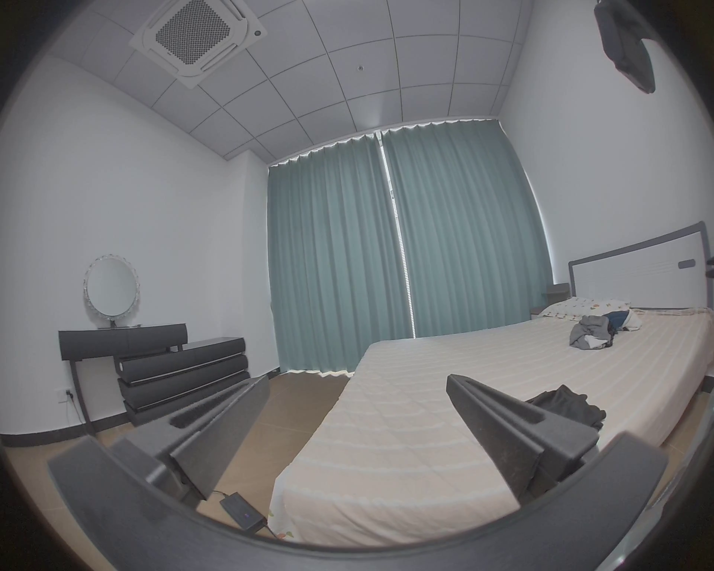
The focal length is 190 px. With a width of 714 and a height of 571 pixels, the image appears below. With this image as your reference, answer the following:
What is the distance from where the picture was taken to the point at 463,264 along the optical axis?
1807 millimetres

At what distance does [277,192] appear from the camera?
7.878 feet

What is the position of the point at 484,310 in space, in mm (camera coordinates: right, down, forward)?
(1304, 252, 1731)

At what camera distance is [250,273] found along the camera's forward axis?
201.9 centimetres

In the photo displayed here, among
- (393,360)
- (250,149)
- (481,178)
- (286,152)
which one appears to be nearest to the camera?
(393,360)

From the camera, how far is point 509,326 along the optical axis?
53.22 inches

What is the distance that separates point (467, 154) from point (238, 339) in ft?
10.756

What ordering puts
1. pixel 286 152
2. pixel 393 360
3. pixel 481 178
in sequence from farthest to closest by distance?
1. pixel 286 152
2. pixel 481 178
3. pixel 393 360

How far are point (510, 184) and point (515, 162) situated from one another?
357 millimetres

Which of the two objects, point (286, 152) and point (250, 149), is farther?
point (286, 152)

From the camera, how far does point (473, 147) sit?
1792mm

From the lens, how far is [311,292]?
2.178 meters

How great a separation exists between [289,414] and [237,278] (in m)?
1.440

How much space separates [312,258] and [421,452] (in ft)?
6.858

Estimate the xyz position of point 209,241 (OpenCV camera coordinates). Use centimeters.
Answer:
(-169.2, -50.4, 187.9)

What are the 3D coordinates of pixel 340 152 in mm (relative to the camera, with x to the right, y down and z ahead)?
(-198, -1739, 2213)

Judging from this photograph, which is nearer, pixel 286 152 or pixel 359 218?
pixel 359 218

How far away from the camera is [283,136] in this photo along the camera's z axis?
6.475ft

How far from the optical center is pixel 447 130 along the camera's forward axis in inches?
73.97

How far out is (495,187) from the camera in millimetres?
1723

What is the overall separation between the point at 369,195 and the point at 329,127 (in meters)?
1.051

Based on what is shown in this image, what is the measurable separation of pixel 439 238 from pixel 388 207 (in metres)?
0.646

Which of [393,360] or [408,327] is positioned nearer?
[393,360]
